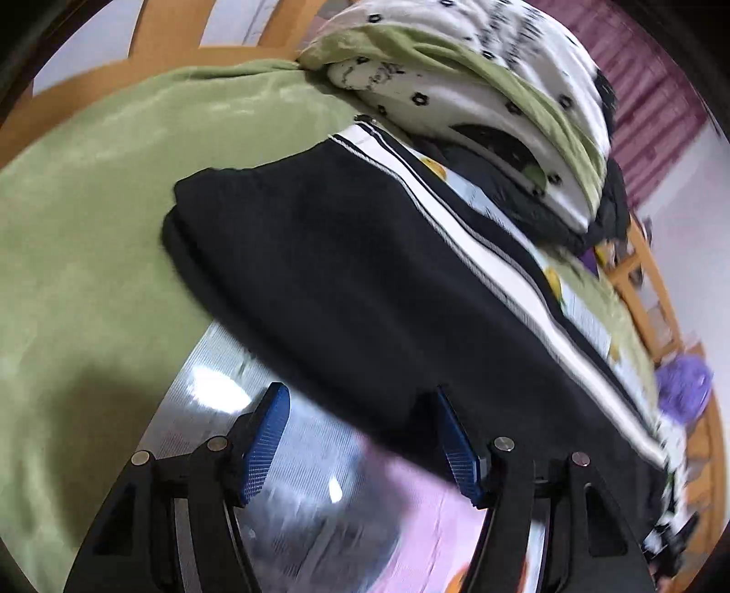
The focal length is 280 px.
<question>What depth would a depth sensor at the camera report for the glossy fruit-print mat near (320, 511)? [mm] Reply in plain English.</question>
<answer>The estimated depth of the glossy fruit-print mat near (320, 511) from the camera is 95 millimeters.</answer>
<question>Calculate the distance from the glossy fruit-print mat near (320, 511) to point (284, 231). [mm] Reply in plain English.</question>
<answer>A string stretched from the glossy fruit-print mat near (320, 511) to point (284, 231) would measure 135 millimeters.</answer>
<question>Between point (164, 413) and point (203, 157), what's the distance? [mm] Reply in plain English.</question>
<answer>The estimated distance from point (203, 157) to point (164, 413) is 185 millimeters.</answer>
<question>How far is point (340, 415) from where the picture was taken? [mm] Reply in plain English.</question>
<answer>The distance between the lens and point (340, 415) is 122 millimeters.</answer>
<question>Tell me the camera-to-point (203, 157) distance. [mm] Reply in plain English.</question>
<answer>The distance between the lens and point (203, 157) is 167 millimeters.</answer>
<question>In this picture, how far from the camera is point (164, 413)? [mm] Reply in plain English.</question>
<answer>In camera coordinates, point (164, 413) has a depth of 87 millimeters.</answer>
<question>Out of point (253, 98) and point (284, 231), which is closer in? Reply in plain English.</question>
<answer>Point (253, 98) and point (284, 231) differ in depth, and the closer of them is point (284, 231).</answer>
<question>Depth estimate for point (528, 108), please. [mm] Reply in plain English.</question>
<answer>From where the picture was taken, point (528, 108) is about 269 millimeters away.</answer>
